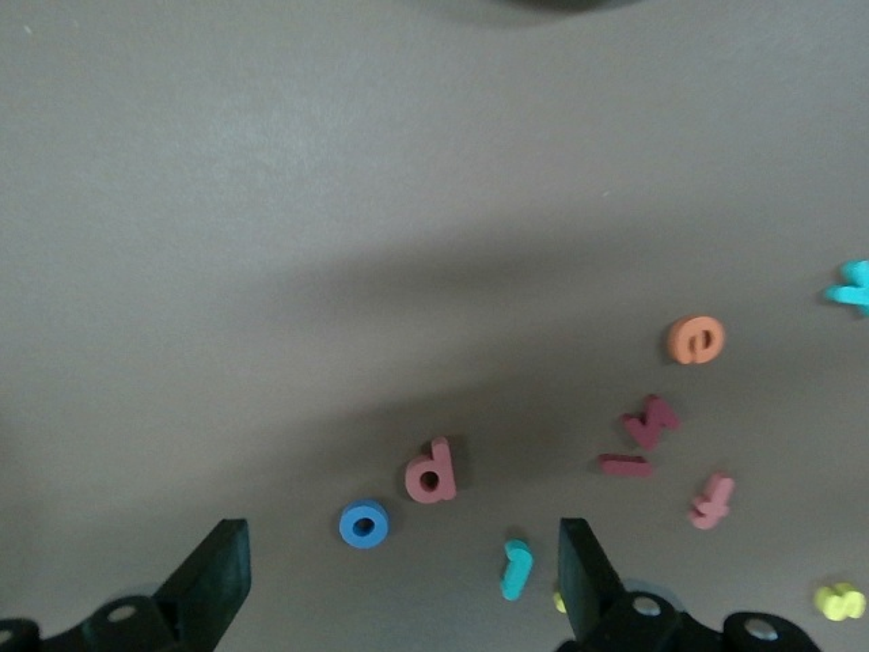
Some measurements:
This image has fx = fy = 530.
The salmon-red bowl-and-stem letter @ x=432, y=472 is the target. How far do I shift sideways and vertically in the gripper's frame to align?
right 7 millimetres; down 22 millimetres

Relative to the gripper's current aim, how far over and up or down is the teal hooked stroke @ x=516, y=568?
right 53 millimetres; down 80 millimetres

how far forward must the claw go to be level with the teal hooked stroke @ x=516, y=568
120 millimetres

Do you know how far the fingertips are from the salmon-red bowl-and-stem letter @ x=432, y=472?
116 millimetres

